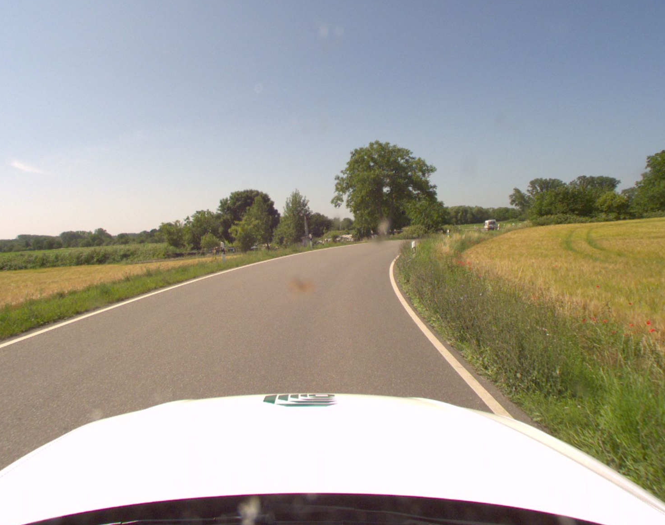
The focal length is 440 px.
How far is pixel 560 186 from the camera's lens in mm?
78243

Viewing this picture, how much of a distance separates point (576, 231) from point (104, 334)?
56.9 m

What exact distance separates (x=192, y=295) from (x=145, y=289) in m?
1.39

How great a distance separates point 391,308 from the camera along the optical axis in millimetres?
8550

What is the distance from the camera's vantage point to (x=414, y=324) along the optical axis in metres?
7.22

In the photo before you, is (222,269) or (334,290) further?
(222,269)

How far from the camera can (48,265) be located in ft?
199

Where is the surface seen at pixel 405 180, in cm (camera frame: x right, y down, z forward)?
(820, -937, 5070)

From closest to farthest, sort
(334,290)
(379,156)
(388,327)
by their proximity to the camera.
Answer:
(388,327), (334,290), (379,156)

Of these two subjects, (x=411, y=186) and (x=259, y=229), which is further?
(x=411, y=186)

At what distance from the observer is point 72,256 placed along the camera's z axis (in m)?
61.5

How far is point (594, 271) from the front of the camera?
1649cm

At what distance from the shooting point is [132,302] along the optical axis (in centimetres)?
886

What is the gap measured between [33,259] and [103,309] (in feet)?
224

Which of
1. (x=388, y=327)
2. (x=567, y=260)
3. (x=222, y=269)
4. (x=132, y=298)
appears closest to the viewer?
(x=388, y=327)

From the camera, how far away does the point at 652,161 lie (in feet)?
277

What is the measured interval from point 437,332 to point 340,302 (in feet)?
9.17

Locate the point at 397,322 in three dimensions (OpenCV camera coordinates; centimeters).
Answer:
(101, 94, 730)

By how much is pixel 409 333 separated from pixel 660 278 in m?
10.5

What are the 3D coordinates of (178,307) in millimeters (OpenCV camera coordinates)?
(-3074, 872, 8436)

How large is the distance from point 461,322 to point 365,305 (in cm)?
327

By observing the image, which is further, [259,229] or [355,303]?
[259,229]

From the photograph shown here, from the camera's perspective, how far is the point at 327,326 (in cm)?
697
